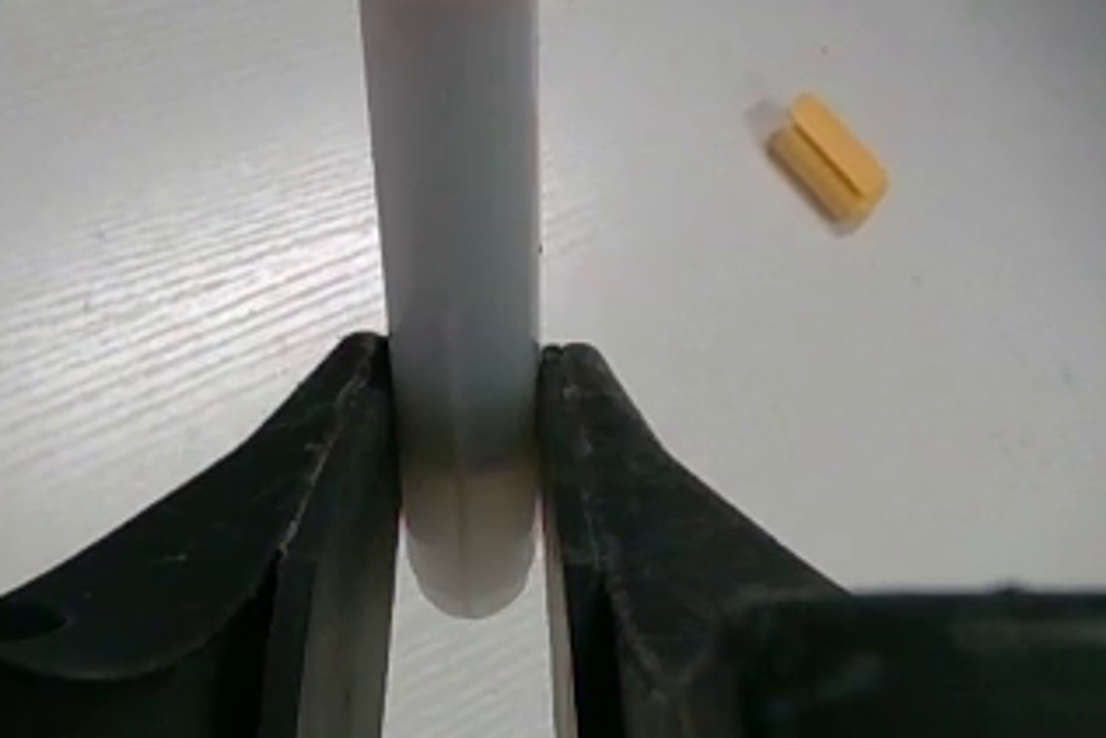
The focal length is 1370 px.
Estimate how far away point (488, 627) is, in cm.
33.7
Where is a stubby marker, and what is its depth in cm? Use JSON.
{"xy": [453, 92], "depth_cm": 11.4}
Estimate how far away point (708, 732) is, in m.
0.033
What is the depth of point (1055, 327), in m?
0.492
